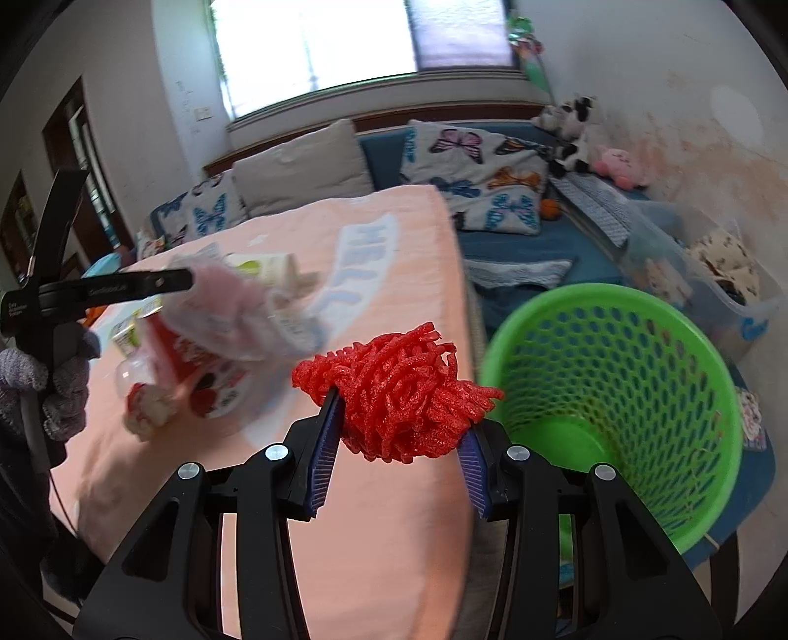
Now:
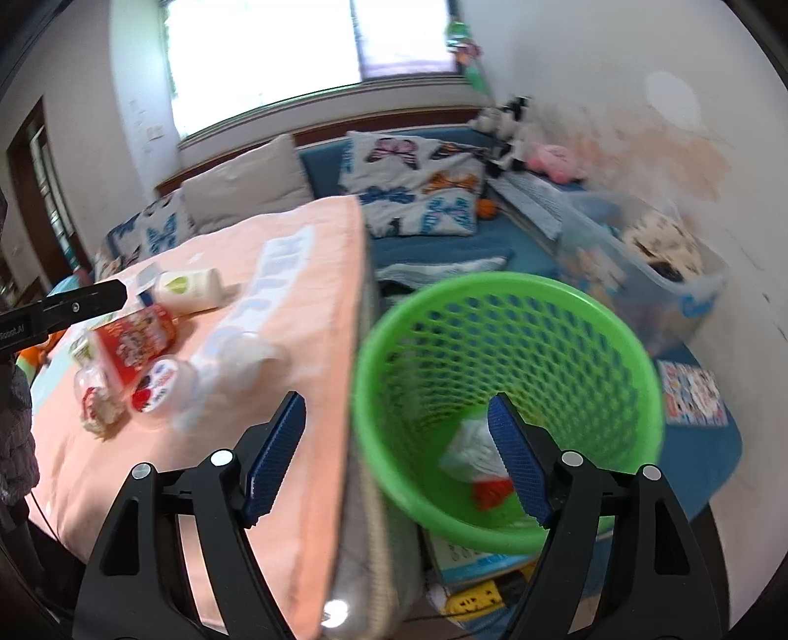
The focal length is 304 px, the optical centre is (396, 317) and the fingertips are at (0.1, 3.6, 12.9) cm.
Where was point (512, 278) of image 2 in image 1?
[619, 292]
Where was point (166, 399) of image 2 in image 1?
[237, 404]
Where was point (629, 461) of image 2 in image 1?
[710, 479]
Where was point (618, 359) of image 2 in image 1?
[705, 380]
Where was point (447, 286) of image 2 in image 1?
[560, 294]
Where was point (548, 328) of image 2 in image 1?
[643, 344]
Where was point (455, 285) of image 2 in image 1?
[567, 294]
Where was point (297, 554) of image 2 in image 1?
[421, 593]
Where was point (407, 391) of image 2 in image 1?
[506, 399]
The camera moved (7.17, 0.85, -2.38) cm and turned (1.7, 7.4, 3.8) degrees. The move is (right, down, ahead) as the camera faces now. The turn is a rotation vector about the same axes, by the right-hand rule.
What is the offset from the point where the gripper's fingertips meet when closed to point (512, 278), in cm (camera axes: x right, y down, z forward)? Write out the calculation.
Match in image 1: (619, 292)
Lens distortion: too large to triangulate
Depth by eye ≈ 30.8 cm
Right of the camera ≈ 12.5 cm
Down from the camera ≈ -4.2 cm
Offset = (right, down, depth) − fingertips = (12.5, -4.2, 30.8) − (0.1, 3.6, 12.9) = (12.4, -7.8, 17.9) cm
Between the fingers? no
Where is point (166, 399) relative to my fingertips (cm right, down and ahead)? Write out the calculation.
Match in image 1: (237, 404)
Lens distortion: too large to triangulate
Depth by eye ≈ 22.8 cm
Right of the camera ≈ -22.8 cm
Down from the camera ≈ 8.0 cm
Offset = (right, down, depth) − fingertips = (-22.8, 8.0, 22.8) − (0.1, 3.6, 12.9) = (-22.9, 4.4, 9.9) cm
Between the fingers? no
